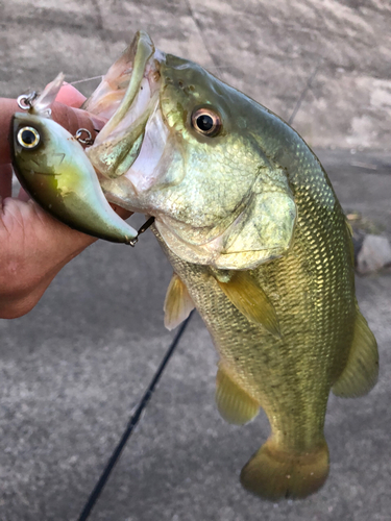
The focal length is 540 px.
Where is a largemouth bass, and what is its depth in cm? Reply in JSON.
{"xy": [240, 249], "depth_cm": 28.0}
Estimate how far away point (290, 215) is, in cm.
28.4
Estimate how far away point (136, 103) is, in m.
0.247
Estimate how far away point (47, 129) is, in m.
0.223
